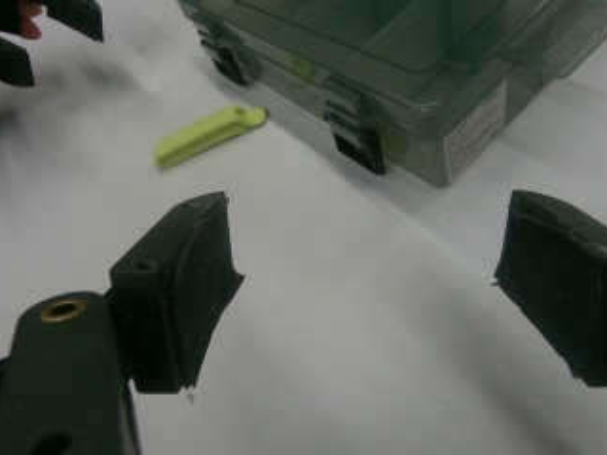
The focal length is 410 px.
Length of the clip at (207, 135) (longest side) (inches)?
2.5 in

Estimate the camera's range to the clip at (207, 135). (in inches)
8.6 in

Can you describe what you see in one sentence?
My open black gripper jaws are over a white surface, with a yellow-green clip-like object and a translucent greenish plastic case with black latches beyond them.

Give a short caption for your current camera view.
Green clip beside a translucent latched case

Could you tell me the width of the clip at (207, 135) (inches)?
0.6 in

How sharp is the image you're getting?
It's somewhat soft and grainy, though the main shapes are still clear.

